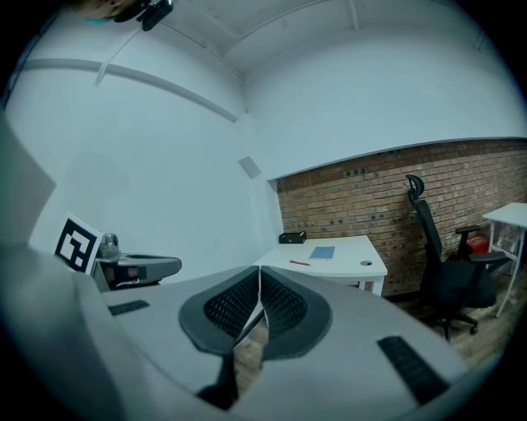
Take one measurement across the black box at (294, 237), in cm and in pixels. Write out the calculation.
Real size ≈ 25.2 cm
Edge pixels: (279, 237), (305, 237)
Apparent size = 305 - 279 = 26 px
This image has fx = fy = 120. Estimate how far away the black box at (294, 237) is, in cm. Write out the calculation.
Distance = focal length × real size / apparent size = 120 × 25.2 / 26 = 116.3 cm
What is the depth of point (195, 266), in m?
0.688
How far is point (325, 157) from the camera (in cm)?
91.8
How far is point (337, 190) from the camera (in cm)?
101.9
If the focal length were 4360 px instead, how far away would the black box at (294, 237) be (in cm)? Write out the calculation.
Distance = focal length × real size / apparent size = 4360 × 25.2 / 26 = 4225.8 cm
